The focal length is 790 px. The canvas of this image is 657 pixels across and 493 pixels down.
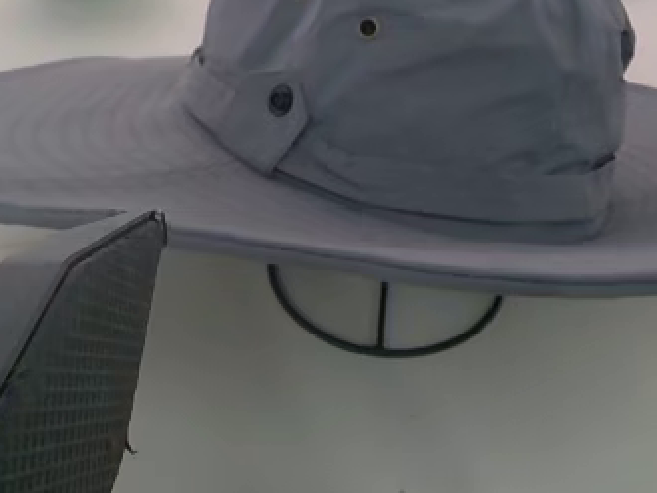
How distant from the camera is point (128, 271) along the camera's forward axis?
9.2 cm

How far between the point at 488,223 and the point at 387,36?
65 millimetres

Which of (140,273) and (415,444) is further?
(415,444)

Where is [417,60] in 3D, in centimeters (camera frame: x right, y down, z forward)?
(2.6, -5.5, 22.7)

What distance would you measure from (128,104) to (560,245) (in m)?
0.17

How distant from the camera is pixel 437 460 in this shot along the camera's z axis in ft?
0.90

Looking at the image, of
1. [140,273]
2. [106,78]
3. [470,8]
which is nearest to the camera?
[140,273]

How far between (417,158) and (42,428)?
180mm

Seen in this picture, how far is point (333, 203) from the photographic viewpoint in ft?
0.80

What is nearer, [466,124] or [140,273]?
[140,273]

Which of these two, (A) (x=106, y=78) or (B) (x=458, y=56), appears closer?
(B) (x=458, y=56)

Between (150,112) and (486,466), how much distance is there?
0.17m

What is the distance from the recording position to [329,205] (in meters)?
0.24

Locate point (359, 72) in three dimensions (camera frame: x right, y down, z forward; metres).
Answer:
(0.009, -0.053, 0.234)

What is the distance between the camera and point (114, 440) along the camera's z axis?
8.7 cm

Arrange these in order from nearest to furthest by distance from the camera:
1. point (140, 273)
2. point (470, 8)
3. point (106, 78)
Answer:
point (140, 273) < point (470, 8) < point (106, 78)

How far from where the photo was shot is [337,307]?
0.32m

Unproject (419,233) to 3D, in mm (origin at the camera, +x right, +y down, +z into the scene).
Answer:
(26, -4, 229)

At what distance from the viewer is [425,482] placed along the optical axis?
0.27m

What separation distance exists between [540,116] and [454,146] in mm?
27

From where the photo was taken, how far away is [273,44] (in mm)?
255

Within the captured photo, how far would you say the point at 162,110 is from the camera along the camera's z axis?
0.966 ft
